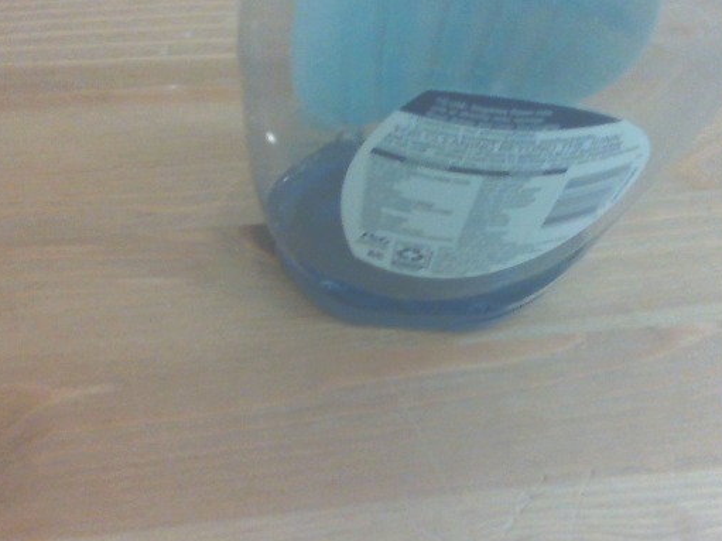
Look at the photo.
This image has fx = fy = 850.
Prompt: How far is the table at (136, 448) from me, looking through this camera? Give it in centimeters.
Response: Roughly 25.8 cm.

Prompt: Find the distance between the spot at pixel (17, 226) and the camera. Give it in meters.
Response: Roughly 0.282 m.

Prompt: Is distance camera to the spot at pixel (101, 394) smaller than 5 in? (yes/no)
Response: No.

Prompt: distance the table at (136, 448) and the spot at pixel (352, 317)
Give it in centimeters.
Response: Roughly 7.7 cm.

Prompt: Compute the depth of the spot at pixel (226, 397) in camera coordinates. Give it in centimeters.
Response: Roughly 26.6 cm.

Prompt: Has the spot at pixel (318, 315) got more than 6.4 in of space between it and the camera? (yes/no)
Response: Yes.

